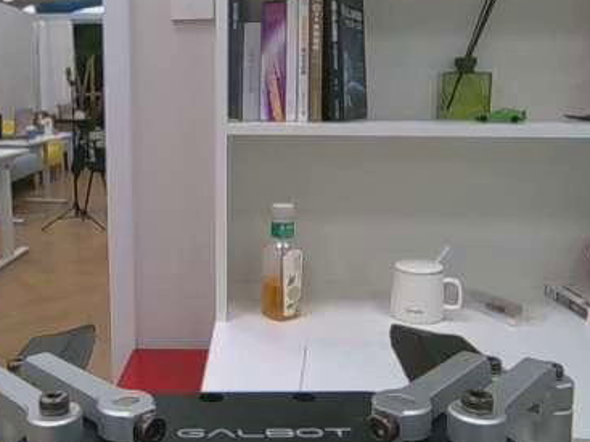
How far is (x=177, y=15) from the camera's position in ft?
3.962

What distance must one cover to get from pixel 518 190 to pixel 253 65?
0.600 meters

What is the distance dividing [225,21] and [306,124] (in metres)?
0.209

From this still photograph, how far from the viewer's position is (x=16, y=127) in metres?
5.167

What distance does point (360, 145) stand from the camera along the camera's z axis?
1274mm

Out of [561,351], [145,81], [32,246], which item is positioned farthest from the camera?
[32,246]

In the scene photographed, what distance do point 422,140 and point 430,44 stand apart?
0.611 ft

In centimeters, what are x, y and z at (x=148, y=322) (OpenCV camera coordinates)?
(-31.7, 21.8, 134.4)

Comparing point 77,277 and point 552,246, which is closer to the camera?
point 552,246

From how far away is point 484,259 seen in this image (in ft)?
4.398

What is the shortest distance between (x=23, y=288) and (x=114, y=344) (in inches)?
97.49

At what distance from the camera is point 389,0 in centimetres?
121.9

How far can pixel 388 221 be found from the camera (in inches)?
51.66

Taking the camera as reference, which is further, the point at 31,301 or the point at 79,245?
the point at 79,245

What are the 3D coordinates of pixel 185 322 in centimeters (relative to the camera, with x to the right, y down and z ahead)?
(-23.6, 21.7, 134.8)

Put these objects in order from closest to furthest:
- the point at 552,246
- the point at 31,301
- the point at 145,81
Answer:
1. the point at 145,81
2. the point at 552,246
3. the point at 31,301

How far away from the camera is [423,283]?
1.110 metres

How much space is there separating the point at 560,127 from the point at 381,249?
1.365 ft

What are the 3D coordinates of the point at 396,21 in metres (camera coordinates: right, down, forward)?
(0.191, -0.384, 1.228)

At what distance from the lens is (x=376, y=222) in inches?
51.63

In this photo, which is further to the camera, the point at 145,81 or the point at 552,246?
the point at 552,246

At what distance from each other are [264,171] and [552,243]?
1.950ft

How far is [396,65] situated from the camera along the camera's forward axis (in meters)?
1.245
